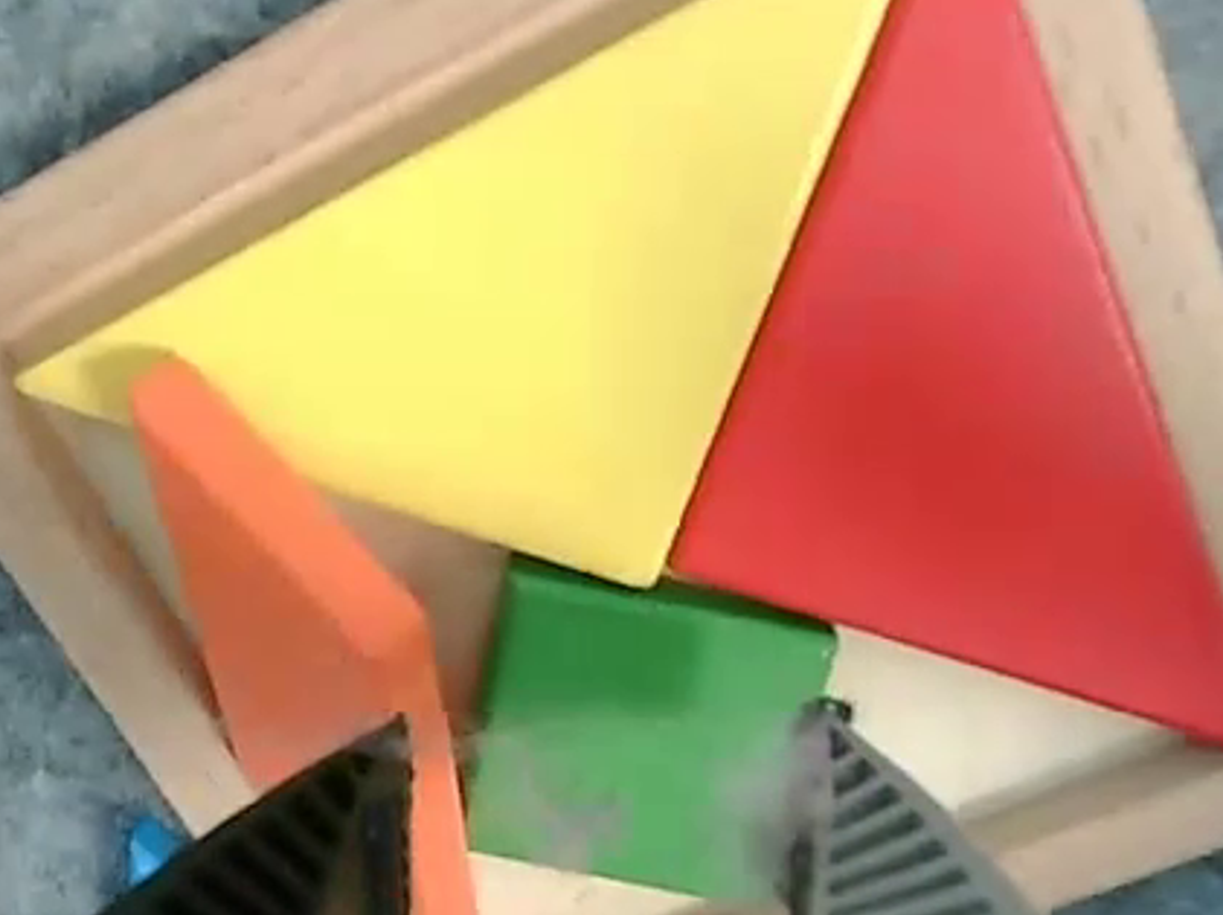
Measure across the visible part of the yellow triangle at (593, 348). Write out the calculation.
Physical span ≈ 4.3 cm
Opposite edges: (468, 123), (682, 509)
Span in pixels = √((682 - 468)² + (509 - 123)²) = 441 px
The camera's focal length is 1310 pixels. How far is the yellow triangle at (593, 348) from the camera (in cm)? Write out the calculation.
Depth = focal length · physical span / span in pixels = 1310 · 4.3 / 441 = 12.8 cm
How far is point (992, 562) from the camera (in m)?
0.132
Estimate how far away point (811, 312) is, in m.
0.124
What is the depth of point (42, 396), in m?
0.132
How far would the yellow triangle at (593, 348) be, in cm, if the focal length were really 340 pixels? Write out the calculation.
Depth = focal length · physical span / span in pixels = 340 · 4.3 / 441 = 3.3 cm
